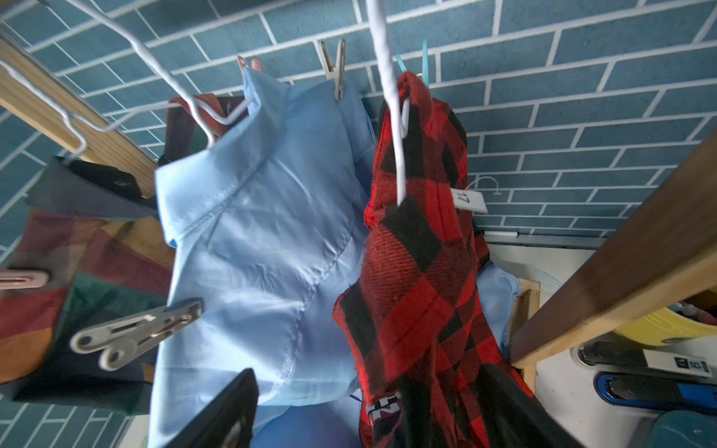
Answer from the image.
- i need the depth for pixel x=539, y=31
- about 272 millimetres
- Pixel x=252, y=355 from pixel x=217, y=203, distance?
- about 108 millimetres
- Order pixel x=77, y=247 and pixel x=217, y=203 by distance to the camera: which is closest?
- pixel x=217, y=203
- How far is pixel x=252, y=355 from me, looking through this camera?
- about 190 millimetres
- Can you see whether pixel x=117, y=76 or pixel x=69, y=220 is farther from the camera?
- pixel x=117, y=76
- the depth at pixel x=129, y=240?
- about 252 millimetres
